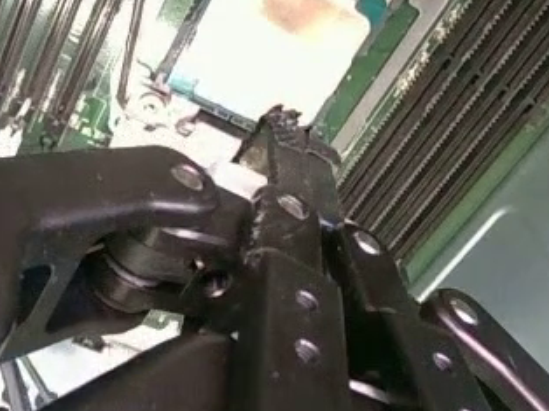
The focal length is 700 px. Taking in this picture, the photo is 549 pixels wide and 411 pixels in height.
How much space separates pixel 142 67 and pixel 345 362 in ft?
0.46

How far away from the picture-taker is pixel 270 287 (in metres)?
0.09

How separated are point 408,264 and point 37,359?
0.16 metres

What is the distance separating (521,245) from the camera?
0.22m

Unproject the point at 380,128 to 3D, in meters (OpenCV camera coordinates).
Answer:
(0.033, -0.024, 0.220)

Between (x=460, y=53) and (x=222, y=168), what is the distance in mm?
96

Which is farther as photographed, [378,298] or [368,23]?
[368,23]

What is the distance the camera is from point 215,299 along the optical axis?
0.342 ft

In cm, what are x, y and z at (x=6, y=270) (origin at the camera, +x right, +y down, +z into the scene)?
(-2.9, 0.7, 7.3)

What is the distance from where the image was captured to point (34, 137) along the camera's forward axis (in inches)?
8.06

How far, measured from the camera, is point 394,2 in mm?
193

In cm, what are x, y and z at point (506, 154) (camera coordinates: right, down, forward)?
(7.4, -1.6, 22.6)

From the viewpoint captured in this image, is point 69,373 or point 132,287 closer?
point 132,287

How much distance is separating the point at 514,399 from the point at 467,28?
12.3 centimetres

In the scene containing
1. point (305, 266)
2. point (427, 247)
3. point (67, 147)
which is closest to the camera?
point (305, 266)

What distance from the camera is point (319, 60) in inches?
7.82

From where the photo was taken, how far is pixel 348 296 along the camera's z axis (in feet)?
0.37

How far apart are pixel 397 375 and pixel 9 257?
5.2 cm

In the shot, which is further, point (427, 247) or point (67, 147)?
point (427, 247)

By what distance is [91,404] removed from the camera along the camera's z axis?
0.07 metres

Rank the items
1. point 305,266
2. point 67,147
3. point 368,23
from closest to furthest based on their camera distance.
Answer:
point 305,266 < point 368,23 < point 67,147

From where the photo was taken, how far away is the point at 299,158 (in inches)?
5.92
